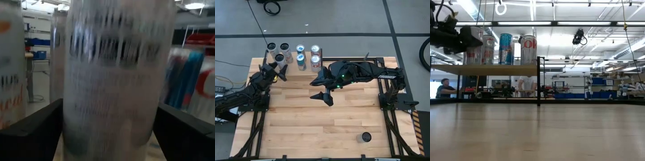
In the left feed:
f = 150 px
### what is distance of the red-and-white can located at (208, 89) to the camera
21.6 centimetres

### What's the as-the-crow-flies distance from the spot at (123, 63) to the red-and-white can located at (208, 89)?
20.5 centimetres

### Camera distance of the spot at (161, 78)?
7.6 centimetres

### closest to cam between the spot at (42, 84) and the spot at (123, 63)?
the spot at (123, 63)

### Of the spot at (7, 125) and the spot at (183, 119), which lies nearer to the camera?
the spot at (183, 119)

### Checking: how far is the spot at (39, 56) from my camera right now?
445.4 centimetres

### what is distance between the spot at (7, 125) and the spot at (183, 119)
12.3 centimetres

### The spot at (172, 93) — depth?
16.5 centimetres

